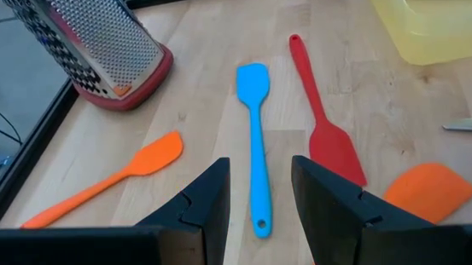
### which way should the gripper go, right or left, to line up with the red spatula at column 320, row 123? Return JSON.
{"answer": "right"}

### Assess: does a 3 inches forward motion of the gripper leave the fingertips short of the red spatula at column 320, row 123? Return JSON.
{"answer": true}

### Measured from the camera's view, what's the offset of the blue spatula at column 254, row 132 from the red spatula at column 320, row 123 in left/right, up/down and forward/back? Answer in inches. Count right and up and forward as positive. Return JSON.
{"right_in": -2.5, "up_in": -0.4, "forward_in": 0.6}

